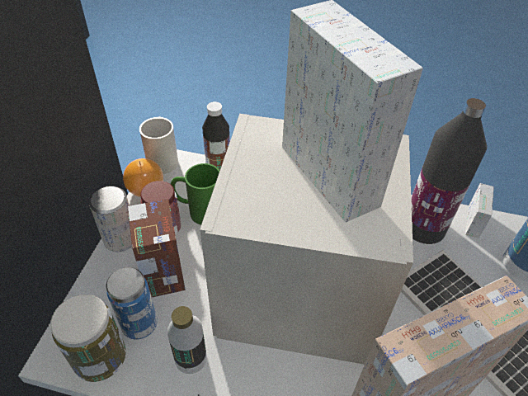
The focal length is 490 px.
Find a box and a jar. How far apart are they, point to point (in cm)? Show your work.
Box: pixel (156, 247), depth ≈ 77.4 cm
Jar: pixel (132, 303), depth ≈ 73.7 cm
Gap across the image ≈ 8.6 cm
Depth gap = 77.4 − 73.7 = 3.7 cm
Straight-line distance = √(gap across the image² + depth gap²) = √(8.6² + 3.7²) = 9.4 cm
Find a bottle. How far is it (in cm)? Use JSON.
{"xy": [215, 135], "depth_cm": 99.2}
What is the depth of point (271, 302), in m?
0.71
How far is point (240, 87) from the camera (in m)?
2.74
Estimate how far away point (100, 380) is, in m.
0.77
